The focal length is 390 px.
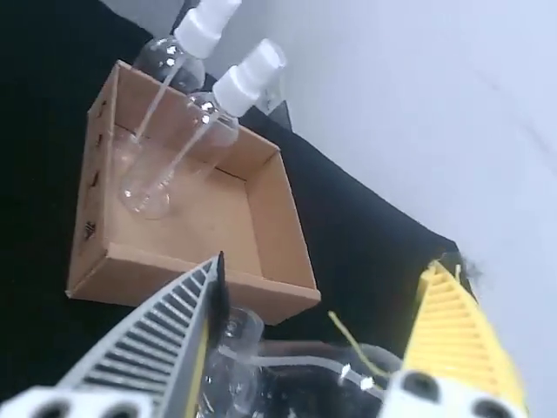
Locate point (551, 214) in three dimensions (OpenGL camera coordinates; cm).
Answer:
(56.6, -1.8, -79.1)

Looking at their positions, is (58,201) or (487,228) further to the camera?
(487,228)

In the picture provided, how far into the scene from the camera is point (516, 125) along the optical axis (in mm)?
869

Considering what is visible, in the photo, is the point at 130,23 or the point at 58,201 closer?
the point at 58,201

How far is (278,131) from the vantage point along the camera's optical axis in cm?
55.7

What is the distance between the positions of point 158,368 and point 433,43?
1181mm

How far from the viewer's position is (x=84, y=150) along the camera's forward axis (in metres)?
0.286

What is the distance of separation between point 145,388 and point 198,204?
0.269 meters

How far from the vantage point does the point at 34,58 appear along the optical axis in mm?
305

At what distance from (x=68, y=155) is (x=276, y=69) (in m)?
0.159

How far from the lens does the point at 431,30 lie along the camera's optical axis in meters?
1.077

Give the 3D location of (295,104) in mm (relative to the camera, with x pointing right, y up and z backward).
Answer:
(99, 369, -1445)

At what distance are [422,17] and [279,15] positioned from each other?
27.01 inches

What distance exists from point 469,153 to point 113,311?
92.3 cm

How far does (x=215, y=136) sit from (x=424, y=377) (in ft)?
0.656

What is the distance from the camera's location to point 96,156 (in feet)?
0.832

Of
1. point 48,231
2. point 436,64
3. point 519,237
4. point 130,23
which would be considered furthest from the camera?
point 436,64

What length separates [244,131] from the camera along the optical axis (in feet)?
1.203

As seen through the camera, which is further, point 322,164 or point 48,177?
point 322,164

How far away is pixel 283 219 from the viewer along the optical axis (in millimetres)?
353

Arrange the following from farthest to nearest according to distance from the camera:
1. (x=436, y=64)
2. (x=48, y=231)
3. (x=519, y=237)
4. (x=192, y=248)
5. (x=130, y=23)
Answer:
(x=436, y=64) → (x=519, y=237) → (x=130, y=23) → (x=192, y=248) → (x=48, y=231)

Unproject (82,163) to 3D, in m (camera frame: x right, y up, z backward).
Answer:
(-0.132, 0.030, -0.280)

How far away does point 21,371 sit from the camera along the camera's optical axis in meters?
0.186
